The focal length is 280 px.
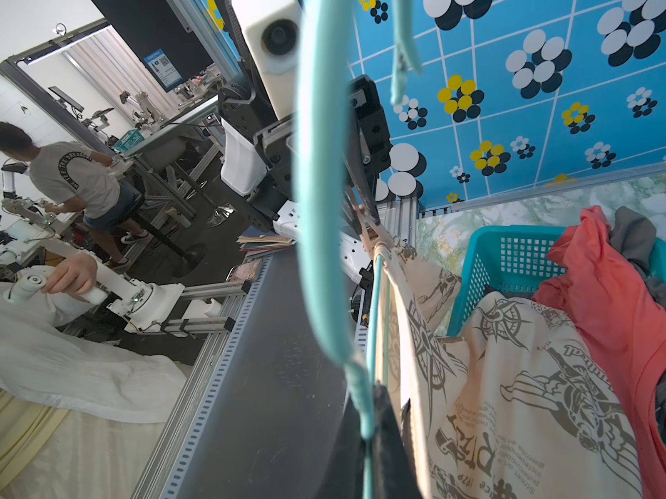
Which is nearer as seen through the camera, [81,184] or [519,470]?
[519,470]

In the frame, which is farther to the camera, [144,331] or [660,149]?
[144,331]

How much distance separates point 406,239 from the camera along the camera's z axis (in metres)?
0.709

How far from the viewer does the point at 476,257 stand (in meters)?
0.478

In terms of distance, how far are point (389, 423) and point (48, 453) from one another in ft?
3.296

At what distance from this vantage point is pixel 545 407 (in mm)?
265

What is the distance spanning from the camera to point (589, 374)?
28.7 centimetres

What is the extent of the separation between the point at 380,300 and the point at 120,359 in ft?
3.250

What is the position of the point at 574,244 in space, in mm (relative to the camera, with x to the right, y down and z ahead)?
(373, -7, 399)

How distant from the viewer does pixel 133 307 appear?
2.777 ft

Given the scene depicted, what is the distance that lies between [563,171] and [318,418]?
759 mm

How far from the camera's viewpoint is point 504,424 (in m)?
0.267

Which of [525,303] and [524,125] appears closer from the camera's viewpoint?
[525,303]

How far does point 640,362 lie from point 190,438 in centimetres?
78.4

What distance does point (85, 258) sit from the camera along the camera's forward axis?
75.9 cm

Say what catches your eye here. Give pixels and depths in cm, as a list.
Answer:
- person (71, 175): 194.5 cm

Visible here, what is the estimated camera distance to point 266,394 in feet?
1.987

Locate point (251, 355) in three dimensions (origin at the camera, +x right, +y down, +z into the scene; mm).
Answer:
(-188, 235, 683)
